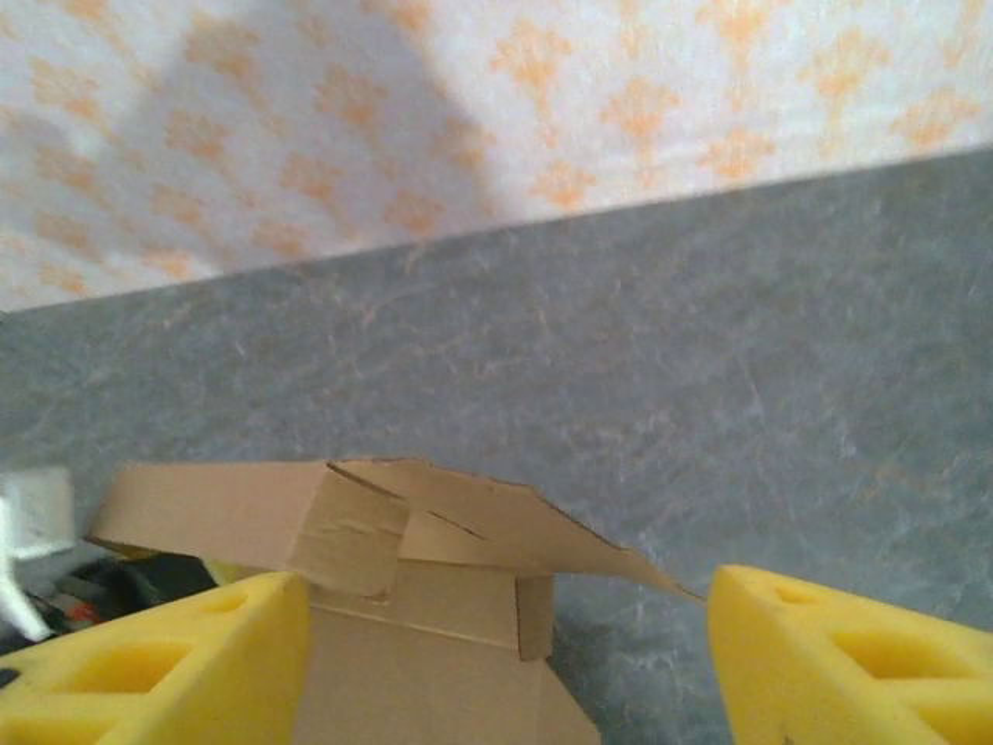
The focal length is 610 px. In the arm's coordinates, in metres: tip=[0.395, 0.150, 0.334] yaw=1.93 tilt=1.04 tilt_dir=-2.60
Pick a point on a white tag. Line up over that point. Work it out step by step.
White tag: pixel (39, 495)
Going straight down, the gripper lands at: (660, 705)
Offset right in the image ≈ -0.256 m
Offset up in the image ≈ 0.078 m
Image right, in the arm's axes = (cos(yaw), sin(yaw)) = (cos(1.93), sin(1.93)) = (-0.352, 0.936)
Image up, in the arm's axes = (-sin(yaw), cos(yaw)) = (-0.936, -0.352)
Move = offset right × image right + offset up × image up = -0.256 × (-0.352, 0.936) + 0.078 × (-0.936, -0.352) = (0.017, -0.267) m
New position = tip + move = (0.395, 0.150) + (0.017, -0.267) = (0.412, -0.117) m
Length of the move = √(0.017² + (-0.267)²) = 0.268 m
Lined up before moving (within 0.02 m)? 0.268 ≥ 0.02, so no
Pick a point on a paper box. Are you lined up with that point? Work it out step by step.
Paper box: pixel (429, 562)
Going straight down, the gripper lands at: (660, 705)
Offset right in the image ≈ -0.089 m
Offset up in the image ≈ 0.054 m
Image right, in the arm's axes = (cos(yaw), sin(yaw)) = (cos(1.93), sin(1.93)) = (-0.352, 0.936)
Image up, in the arm's axes = (-sin(yaw), cos(yaw)) = (-0.936, -0.352)
Move = offset right × image right + offset up × image up = -0.089 × (-0.352, 0.936) + 0.054 × (-0.936, -0.352) = (-0.019, -0.102) m
New position = tip + move = (0.395, 0.150) + (-0.019, -0.102) = (0.376, 0.048) m
Length of the move = √((-0.019)² + (-0.102)²) = 0.104 m
Lined up (within 0.02 m)? 0.104 ≥ 0.02, so no
